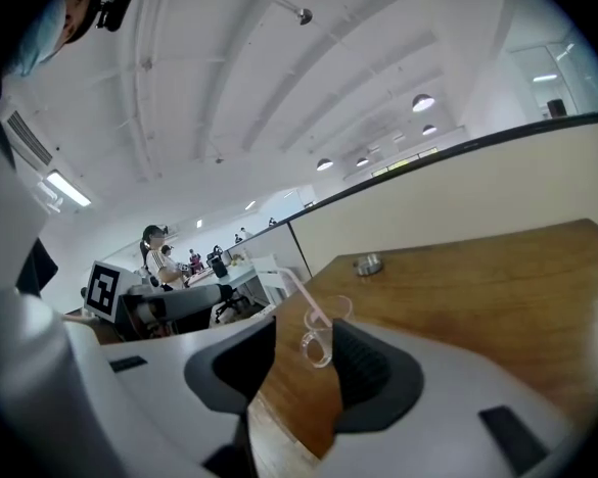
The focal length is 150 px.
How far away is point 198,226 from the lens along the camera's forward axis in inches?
165.94

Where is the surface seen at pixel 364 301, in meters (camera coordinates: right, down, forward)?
(0.168, 0.162, 0.362)

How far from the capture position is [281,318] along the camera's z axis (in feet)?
1.460

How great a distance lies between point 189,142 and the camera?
278.4 centimetres

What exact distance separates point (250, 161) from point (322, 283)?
4960mm

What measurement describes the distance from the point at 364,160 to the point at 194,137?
5965 mm

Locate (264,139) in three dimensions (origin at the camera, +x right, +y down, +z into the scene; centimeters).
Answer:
(-107.2, -305.2, 421.1)

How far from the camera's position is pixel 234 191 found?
166.55 inches

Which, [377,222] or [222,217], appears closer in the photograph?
[377,222]

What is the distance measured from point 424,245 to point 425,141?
6.380 metres

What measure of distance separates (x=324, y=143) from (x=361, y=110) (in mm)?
1928

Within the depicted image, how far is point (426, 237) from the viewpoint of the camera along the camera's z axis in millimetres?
450

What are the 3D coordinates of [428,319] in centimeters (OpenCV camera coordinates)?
(24.2, 15.0, 21.7)

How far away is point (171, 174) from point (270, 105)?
3.012 metres

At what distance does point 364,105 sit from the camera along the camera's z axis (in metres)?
3.542

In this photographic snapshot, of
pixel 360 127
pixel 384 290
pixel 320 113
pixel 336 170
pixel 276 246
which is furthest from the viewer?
pixel 336 170

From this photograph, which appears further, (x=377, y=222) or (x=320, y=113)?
(x=320, y=113)

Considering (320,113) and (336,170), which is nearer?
(320,113)

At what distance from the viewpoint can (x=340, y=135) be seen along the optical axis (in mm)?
4897

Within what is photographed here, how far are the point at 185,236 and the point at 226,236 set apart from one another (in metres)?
1.257

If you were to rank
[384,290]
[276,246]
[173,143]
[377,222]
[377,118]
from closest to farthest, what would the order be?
1. [384,290]
2. [377,222]
3. [276,246]
4. [173,143]
5. [377,118]

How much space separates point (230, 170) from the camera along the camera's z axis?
4.122 metres

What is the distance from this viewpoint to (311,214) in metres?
0.810
